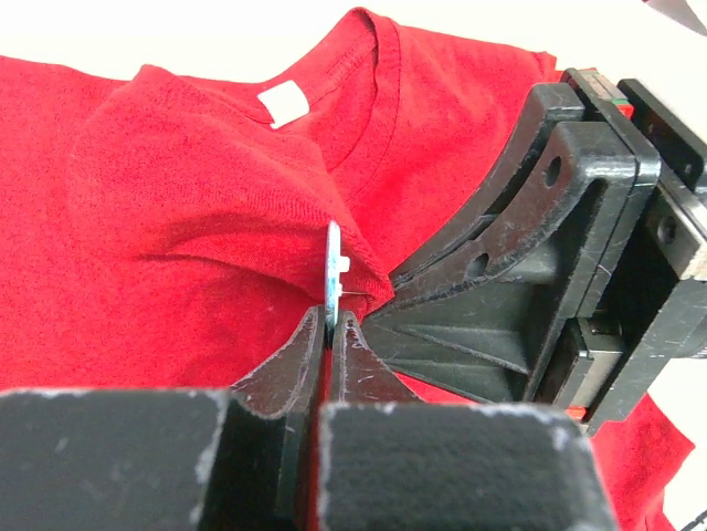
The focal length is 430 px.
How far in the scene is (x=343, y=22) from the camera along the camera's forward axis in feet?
0.911

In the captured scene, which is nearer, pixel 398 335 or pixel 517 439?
pixel 517 439

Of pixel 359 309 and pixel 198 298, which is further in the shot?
pixel 198 298

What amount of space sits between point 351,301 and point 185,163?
0.282ft

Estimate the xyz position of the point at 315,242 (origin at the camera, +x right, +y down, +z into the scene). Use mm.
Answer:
(-14, -10, 168)

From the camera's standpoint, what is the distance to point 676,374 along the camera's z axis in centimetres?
43.5

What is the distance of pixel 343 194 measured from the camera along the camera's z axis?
267 millimetres

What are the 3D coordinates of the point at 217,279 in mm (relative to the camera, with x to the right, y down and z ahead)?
(-64, 5, 206)

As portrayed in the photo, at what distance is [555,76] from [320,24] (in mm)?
211

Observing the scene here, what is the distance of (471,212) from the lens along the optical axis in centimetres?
14.3

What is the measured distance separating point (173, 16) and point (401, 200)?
0.168 meters

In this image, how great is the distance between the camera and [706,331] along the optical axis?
0.383 ft

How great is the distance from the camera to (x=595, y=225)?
10.0 cm

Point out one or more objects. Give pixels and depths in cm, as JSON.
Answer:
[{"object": "brooch", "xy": [334, 263], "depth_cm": 13.1}, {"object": "white label", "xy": [285, 103], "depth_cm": 25.7}]

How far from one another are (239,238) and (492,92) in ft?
0.812

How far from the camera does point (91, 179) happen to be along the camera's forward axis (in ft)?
0.552

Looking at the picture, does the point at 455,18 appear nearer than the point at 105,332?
No

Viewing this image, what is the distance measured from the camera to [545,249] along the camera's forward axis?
0.118m
